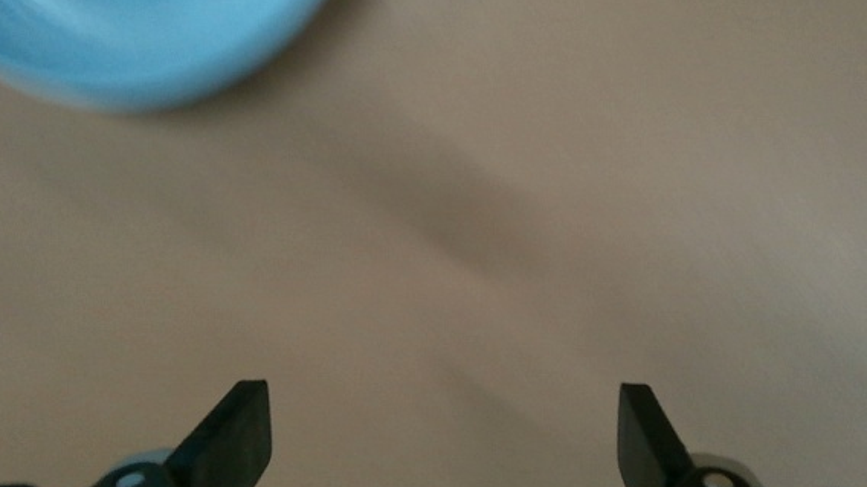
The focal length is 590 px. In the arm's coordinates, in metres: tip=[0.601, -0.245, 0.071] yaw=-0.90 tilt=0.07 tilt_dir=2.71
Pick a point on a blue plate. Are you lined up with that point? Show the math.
Blue plate: at (90, 29)
Going straight down, the gripper lands at: (468, 324)
Gap right in the image ~ -0.138 m
Gap up in the image ~ 0.119 m
Image right, in the arm's axes = (cos(yaw), sin(yaw)) = (cos(-0.90), sin(-0.90)) = (0.622, -0.783)
Image up, in the arm's axes = (-sin(yaw), cos(yaw)) = (0.783, 0.622)
Move = gap right * image right + gap up * image up = -0.138 * (0.622, -0.783) + 0.119 * (0.783, 0.622) = (0.007, 0.182) m
Goal = tip + move = (0.601, -0.245) + (0.007, 0.182) = (0.608, -0.063) m
Length of the move = sqrt(0.007**2 + 0.182**2) = 0.182 m
Lined up (within 0.02 m)? 0.182 >= 0.02, so no
